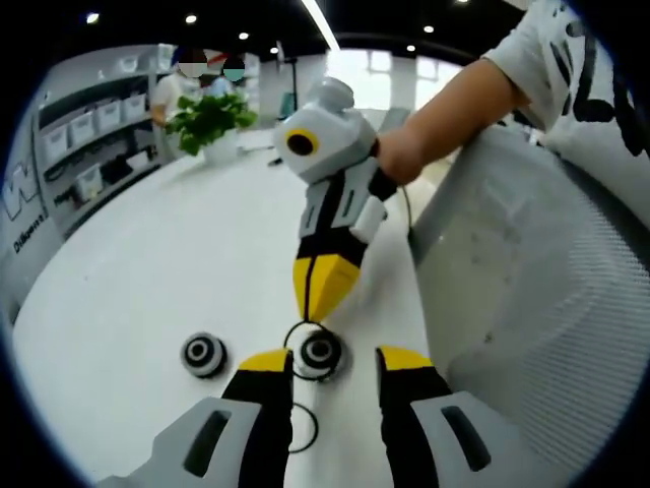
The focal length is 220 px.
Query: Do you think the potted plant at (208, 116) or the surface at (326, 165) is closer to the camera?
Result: the surface at (326, 165)
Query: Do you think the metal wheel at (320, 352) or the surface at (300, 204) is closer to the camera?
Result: the metal wheel at (320, 352)
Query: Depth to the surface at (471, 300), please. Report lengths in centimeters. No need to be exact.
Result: 18 centimeters
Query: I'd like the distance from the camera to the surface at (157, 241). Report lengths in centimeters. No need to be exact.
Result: 30 centimeters
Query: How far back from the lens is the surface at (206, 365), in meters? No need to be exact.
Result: 0.13 meters
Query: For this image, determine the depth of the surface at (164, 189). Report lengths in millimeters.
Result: 551 millimeters
